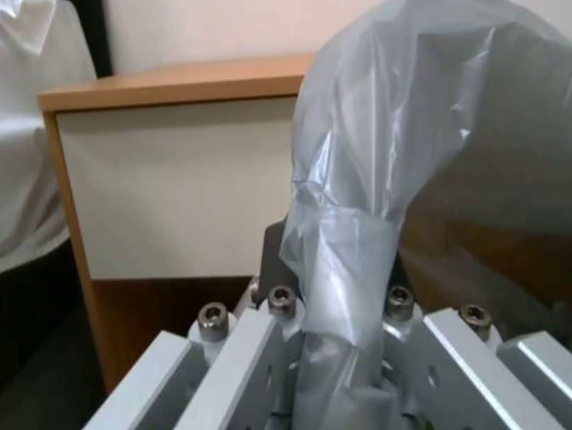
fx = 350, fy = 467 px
Find out if point (116, 225) is farther than 20 centimetres from the camera -> yes
Between point (101, 330) and point (238, 152), which is at greater depth? -> point (101, 330)
I want the one farther from the camera, point (149, 116) or point (11, 247). -> point (11, 247)
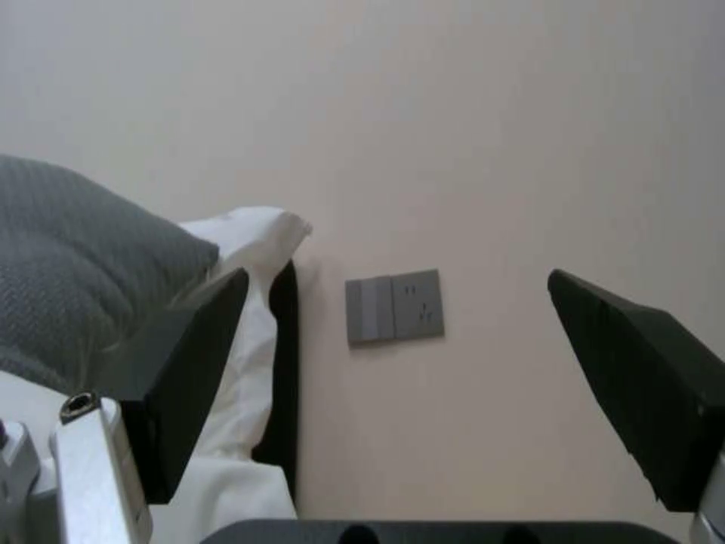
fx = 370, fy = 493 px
Find out if point (218, 205) is farther than 61 centimetres from the camera -> yes
Between point (214, 57) and point (410, 222), which is at greater depth? -> point (214, 57)
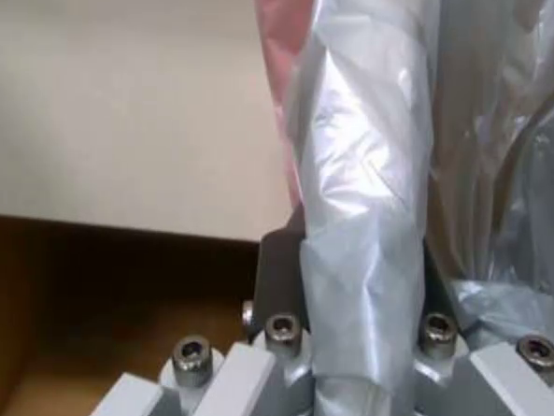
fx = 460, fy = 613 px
Find out if point (84, 190) is farther than 15 centimetres from the camera -> yes
Between point (273, 197) and point (85, 11), which is at greater depth? -> point (273, 197)
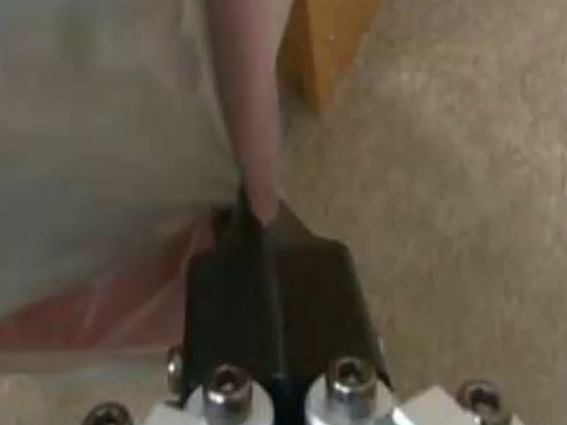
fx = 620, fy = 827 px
Find out if point (54, 423) is farther than 89 centimetres from the camera -> no
Between point (374, 90) and point (257, 96), which is at greater depth? -> point (374, 90)
